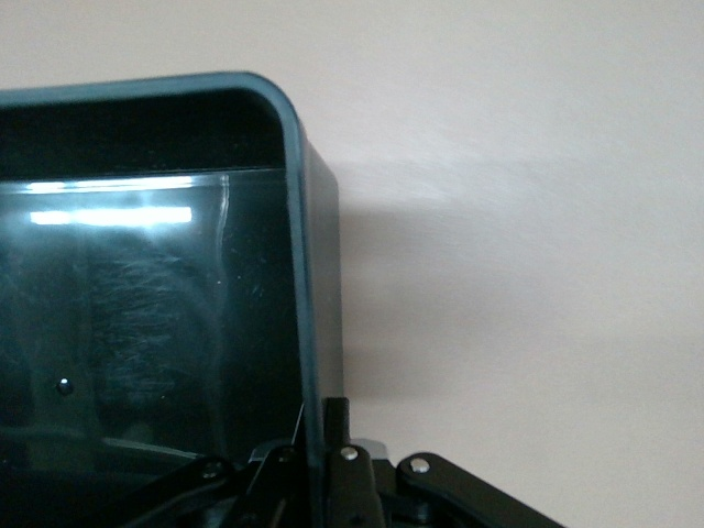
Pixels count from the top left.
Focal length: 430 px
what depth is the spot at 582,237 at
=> Somewhere near 0.219m.
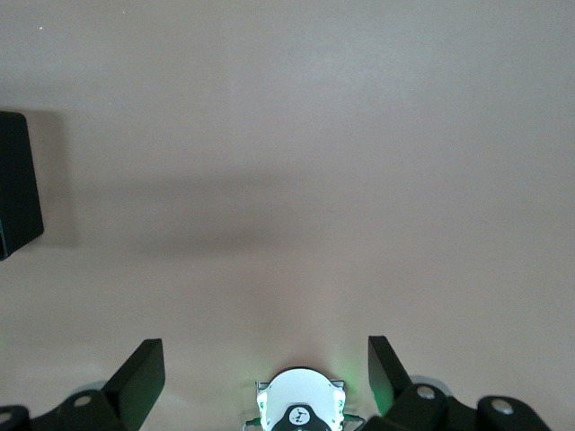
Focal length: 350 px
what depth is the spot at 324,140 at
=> Somewhere near 0.589m.
